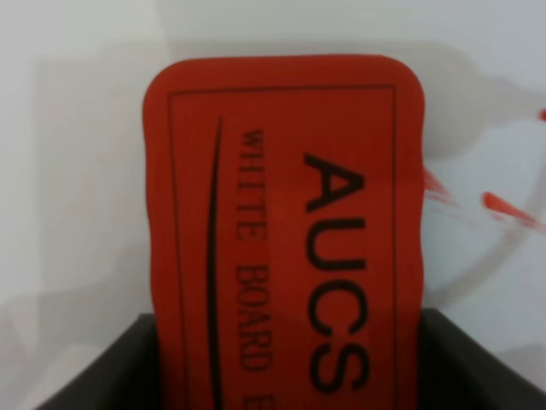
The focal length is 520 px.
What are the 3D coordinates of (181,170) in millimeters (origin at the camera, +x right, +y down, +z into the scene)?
(-17, -6, 94)

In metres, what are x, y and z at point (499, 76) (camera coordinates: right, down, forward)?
(0.056, -0.032, 0.131)

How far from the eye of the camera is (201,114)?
0.306 feet

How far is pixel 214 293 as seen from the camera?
0.097m

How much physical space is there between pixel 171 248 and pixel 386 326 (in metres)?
0.044

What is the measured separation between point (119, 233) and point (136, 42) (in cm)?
4.6

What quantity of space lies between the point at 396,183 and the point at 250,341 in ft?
0.133

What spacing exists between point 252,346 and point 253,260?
0.055 feet

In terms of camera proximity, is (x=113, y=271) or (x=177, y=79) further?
(x=113, y=271)

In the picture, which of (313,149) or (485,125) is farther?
(485,125)

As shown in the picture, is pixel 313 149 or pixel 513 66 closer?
pixel 313 149

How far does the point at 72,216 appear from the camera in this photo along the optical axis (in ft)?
0.419

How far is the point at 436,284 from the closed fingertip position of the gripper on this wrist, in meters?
0.047

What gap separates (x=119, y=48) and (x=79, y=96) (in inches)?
0.58

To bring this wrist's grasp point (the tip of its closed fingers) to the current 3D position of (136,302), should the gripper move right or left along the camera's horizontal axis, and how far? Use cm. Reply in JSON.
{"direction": "left", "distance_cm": 3.8}

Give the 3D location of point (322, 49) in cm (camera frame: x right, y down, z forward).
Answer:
(1.2, -3.8, 12.6)

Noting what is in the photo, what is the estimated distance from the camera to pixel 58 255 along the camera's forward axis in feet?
0.424

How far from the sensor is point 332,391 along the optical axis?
8.6 centimetres

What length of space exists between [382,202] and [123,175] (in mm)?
65

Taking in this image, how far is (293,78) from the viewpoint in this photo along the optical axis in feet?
0.308

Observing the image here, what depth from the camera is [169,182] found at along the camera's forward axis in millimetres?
94

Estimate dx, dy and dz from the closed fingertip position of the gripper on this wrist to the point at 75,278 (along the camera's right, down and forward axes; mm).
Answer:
(-52, -12, 11)

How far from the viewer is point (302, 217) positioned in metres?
0.097

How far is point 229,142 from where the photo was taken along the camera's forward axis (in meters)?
0.094
